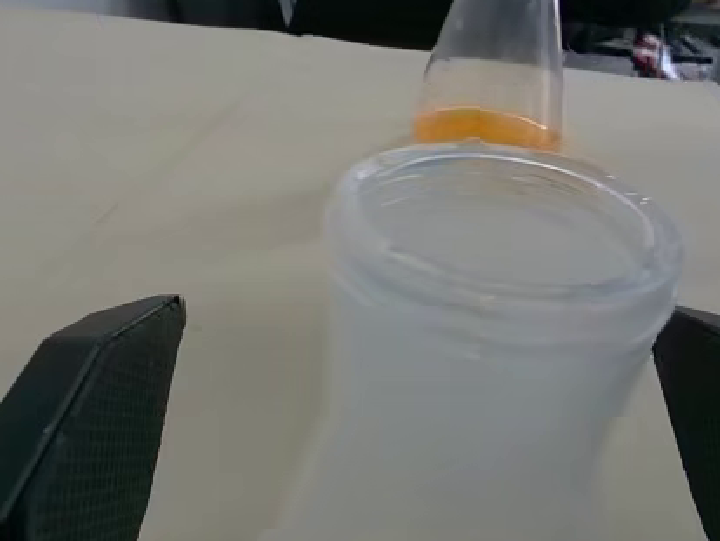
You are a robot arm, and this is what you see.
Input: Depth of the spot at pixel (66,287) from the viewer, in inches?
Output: Estimated at 12.0 in.
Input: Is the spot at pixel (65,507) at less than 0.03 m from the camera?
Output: No
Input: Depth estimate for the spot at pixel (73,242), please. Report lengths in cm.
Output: 33.8 cm, roughly.
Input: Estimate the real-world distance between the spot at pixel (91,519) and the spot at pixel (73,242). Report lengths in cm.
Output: Somewhere around 29.6 cm.
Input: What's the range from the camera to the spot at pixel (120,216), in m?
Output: Somewhere near 0.363 m.
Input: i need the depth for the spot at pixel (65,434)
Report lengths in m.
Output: It's 0.063 m away.
